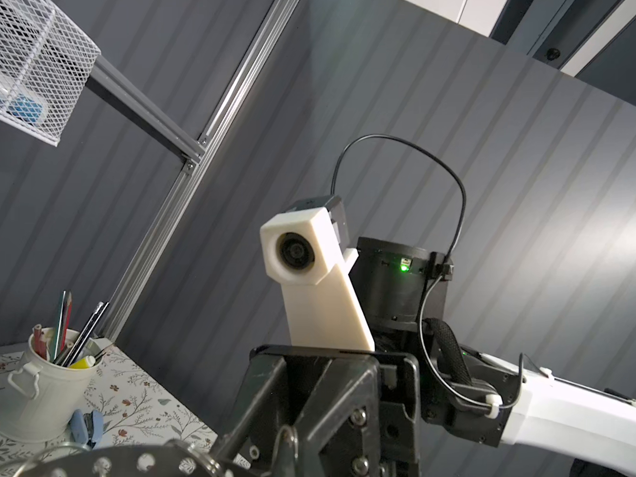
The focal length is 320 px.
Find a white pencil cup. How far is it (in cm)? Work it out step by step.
Location: (38, 401)
Opposite edges: (17, 441), (56, 365)
Size in pixels = √((56 − 17)² + (441 − 365)²) = 85 px
Physical size ≈ 11.4 cm
Distance from the camera = focal length × physical size / size in pixels = 320 × 11.4 / 85 = 42.9 cm
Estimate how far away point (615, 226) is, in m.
0.588
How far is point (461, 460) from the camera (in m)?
0.628
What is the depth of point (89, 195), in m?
0.561
